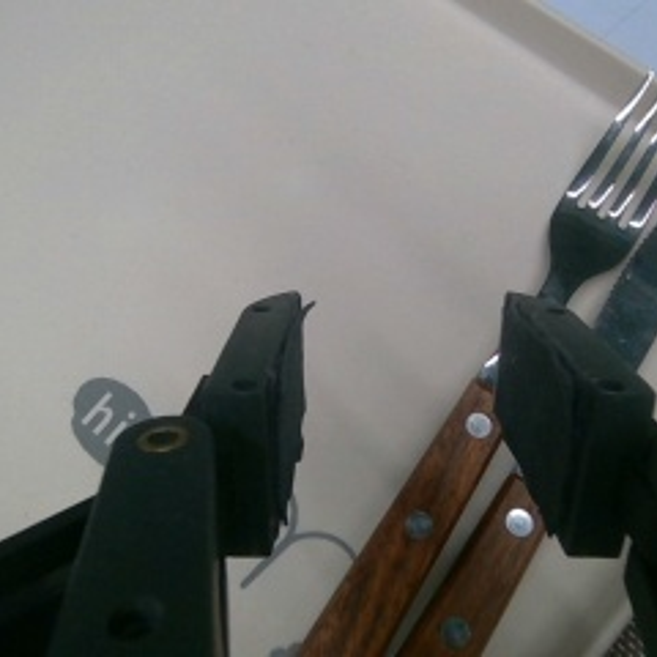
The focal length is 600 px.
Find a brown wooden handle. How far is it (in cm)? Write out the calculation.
Position in the image: (354, 630)
Endpoints: (384, 515), (439, 550)
Span in pixels = sqrt((439 - 384)^2 + (550 - 515)^2) = 65 px
True span: about 1.4 cm
Distance = focal length * true span / span in pixels = 600 * 1.4 / 65 = 12.9 cm
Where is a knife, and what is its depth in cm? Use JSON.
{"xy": [464, 614], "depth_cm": 12.5}
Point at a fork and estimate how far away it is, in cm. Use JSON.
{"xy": [595, 234], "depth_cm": 16.6}
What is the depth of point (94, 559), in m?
0.053
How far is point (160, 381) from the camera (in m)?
0.157
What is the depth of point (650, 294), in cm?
15.6
